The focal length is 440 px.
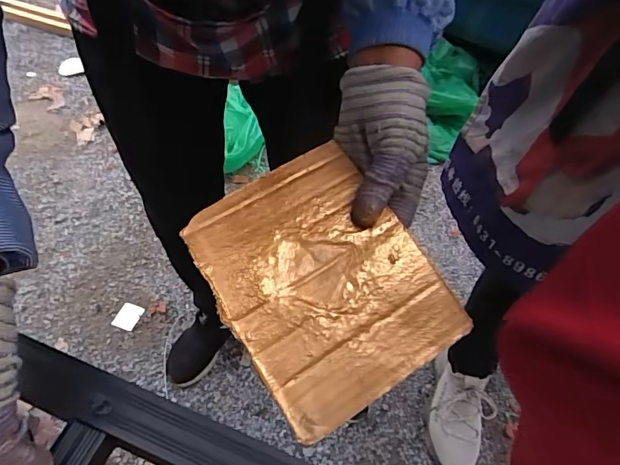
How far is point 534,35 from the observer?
1.478ft

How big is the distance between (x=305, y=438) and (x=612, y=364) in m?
0.208

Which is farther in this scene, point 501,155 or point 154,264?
point 154,264

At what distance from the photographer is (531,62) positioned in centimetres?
47.5

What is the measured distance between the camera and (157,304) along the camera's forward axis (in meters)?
0.982

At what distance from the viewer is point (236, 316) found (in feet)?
0.953

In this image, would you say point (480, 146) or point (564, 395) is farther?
point (480, 146)

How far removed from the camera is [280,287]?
300 mm

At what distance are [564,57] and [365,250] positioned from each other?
31.9 cm

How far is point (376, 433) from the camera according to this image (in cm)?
87.8

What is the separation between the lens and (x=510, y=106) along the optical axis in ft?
1.766

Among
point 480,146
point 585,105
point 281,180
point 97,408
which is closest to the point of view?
point 97,408

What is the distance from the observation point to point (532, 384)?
0.409ft

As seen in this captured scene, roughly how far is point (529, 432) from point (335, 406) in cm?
16.7

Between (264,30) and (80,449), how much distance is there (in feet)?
1.168

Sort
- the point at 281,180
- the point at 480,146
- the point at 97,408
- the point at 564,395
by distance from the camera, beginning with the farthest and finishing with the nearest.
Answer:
the point at 480,146 > the point at 281,180 > the point at 97,408 > the point at 564,395

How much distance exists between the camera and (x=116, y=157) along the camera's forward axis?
1.227 m

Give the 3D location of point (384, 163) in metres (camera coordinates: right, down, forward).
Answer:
(0.051, -0.048, 0.304)

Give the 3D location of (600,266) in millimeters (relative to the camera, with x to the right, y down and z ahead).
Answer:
(82, 10, 124)

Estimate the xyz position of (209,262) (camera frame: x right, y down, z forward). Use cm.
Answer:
(-6.8, 2.0, 29.9)

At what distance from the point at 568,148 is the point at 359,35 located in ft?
0.818

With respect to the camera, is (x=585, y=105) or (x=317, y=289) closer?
(x=317, y=289)

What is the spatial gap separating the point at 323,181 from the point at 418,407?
72.0 centimetres
